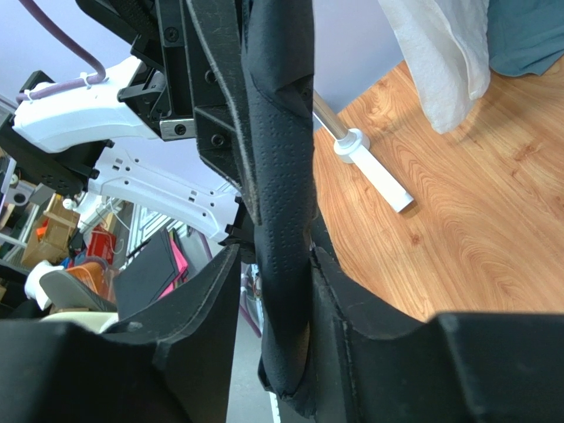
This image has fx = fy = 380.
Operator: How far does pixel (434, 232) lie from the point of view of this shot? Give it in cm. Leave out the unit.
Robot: 50.0
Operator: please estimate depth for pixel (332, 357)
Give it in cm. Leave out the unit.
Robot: 8.9
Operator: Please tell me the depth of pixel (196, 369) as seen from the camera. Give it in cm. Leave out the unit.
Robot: 8.1
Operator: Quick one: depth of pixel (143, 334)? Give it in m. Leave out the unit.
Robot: 0.064
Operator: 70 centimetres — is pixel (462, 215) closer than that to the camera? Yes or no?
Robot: Yes.
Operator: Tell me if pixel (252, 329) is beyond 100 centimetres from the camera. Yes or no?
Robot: No.
